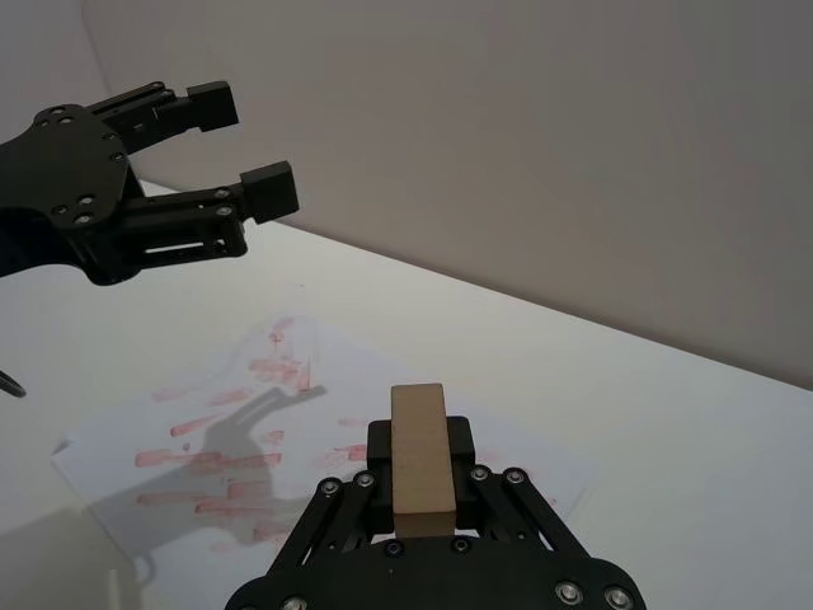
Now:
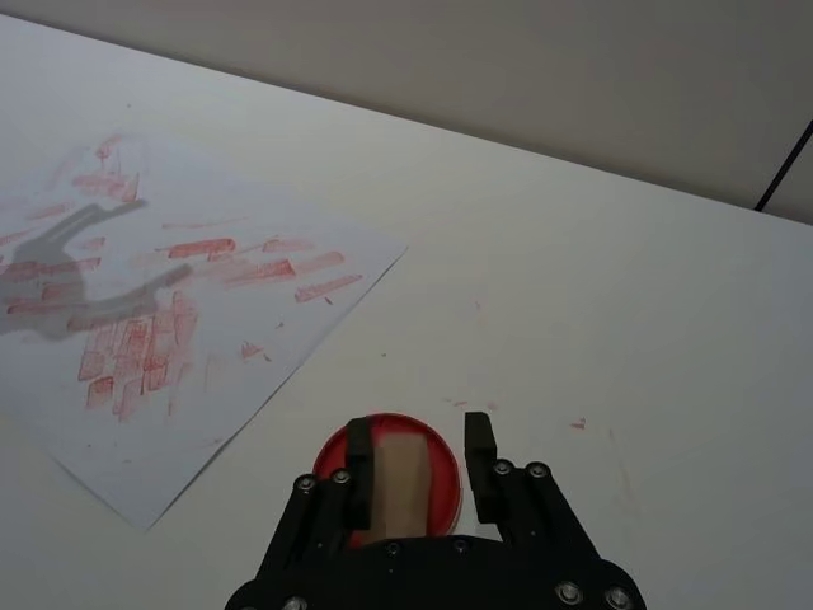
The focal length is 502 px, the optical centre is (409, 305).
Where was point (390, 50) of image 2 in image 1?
[551, 253]
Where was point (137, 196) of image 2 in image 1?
[311, 384]
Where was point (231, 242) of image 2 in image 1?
hidden
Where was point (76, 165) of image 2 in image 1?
[253, 348]
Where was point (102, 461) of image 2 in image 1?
out of view
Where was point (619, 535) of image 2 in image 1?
out of view
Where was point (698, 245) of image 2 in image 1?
out of view
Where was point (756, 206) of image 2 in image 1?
out of view
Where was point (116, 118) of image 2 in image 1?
[286, 301]
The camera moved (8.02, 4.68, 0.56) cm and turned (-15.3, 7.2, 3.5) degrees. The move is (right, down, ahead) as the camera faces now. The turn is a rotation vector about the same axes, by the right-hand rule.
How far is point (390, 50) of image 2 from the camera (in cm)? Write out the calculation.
Match in image 1: (551, 253)
Lens distortion: small
With the camera's turn undone = (551, 253) rotated by (15.3, -7.2, -3.5) degrees = (484, 106)
Parallax in x = 484 - 390 = 94 px
Pixels from centre = 484 - 409 = 75 px
Depth = (focal length × move right - pixels from centre × move ahead) / parallax = (502 × 8.02 - 75 × 0.56) / 94 = (4026.04 - 42) / 94 = 3984.04 / 94 = 42.4 cm
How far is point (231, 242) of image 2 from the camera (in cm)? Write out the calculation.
Match in image 1: hidden, so can't triangulate
Depth by eye ≈ 33.6 cm
